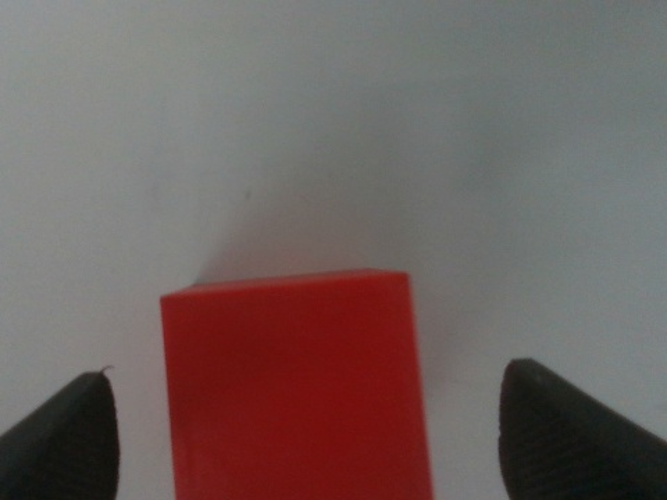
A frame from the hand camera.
- Along the viewing direction, how far away is the point at (350, 145) in centimeters?
- 16.6 centimeters
- Is distance camera to the point at (181, 78) smaller than 8 centimeters? True or false?
- false
- Given 10 centimeters, is the point at (621, 96) nearer the camera than that? True or false?
- false
- From the camera, how far is the point at (335, 247) in centimeters?
- 16.8 centimeters
- Roughly how far is the point at (350, 145) from the point at (500, 72) in the actual scene in centimeters?
- 4.3 centimeters
- Tell me the distance between the point at (566, 260) and the point at (621, 96). Give it in centimeters.
- 4.5 centimeters
